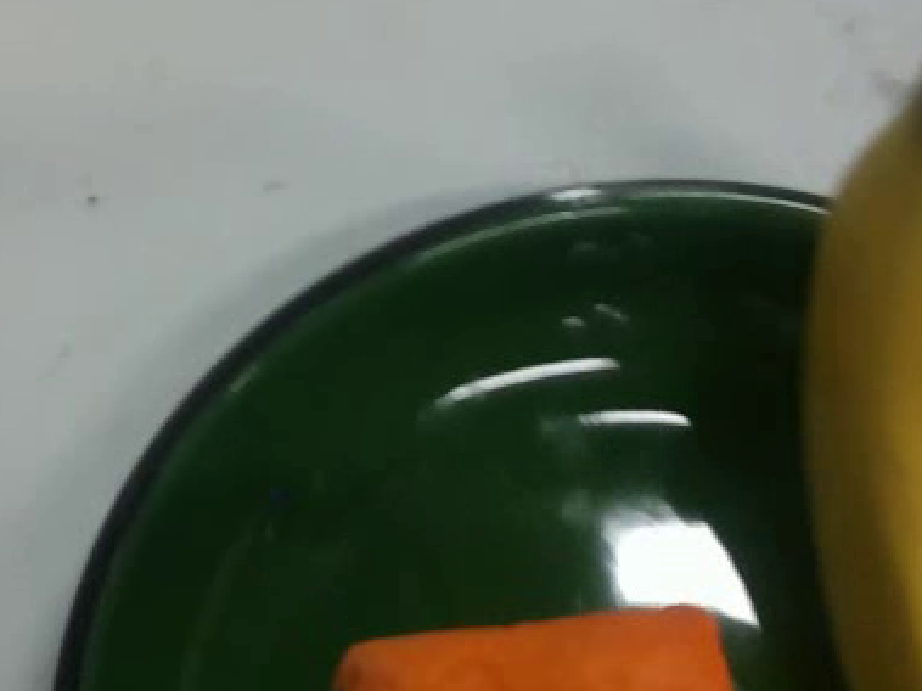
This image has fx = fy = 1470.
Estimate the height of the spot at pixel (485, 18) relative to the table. about 0.000 m
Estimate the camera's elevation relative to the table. about 0.290 m
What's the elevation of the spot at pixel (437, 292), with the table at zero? about 0.027 m
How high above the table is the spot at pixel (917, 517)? about 0.051 m
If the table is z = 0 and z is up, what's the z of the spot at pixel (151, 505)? about 0.031 m
